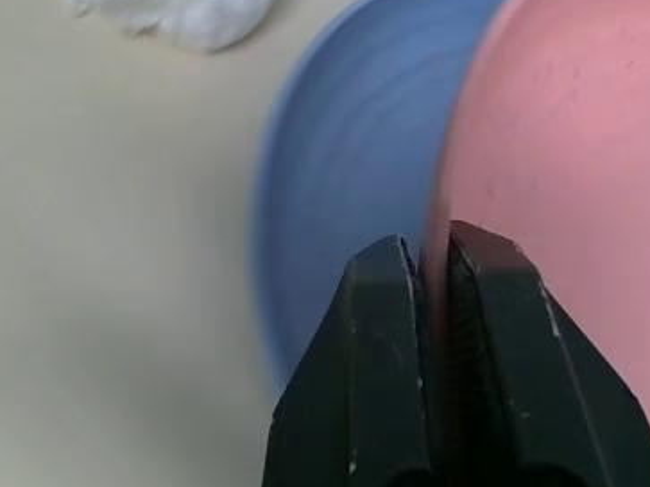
> Which is at less depth: the spot at <518, 224> or the spot at <65, 235>?
the spot at <518, 224>
> Please tell me the depth of the spot at <595, 56> as seen from the camera. [inches]
about 5.5 in
> What's the straight distance from the spot at <464, 287> over to the spot at <183, 457> (inches)?
about 3.0 in
> Is the spot at <616, 156> farther from the camera than the spot at <464, 287>? Reply YES or NO.
YES
> Let me know the depth of the spot at <183, 453>. [inches]
about 5.2 in
> What's the distance to the spot at <183, 457> from the camera position (inches)?
about 5.2 in
